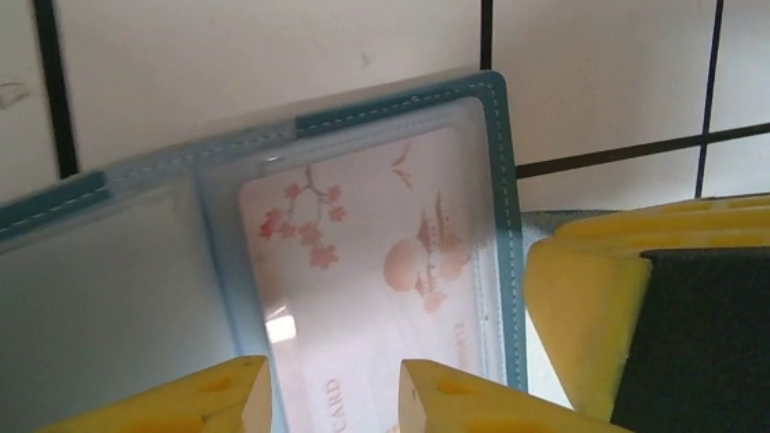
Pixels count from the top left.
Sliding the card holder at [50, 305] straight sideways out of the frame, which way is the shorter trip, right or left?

Left

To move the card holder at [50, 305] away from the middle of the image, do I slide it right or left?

Left

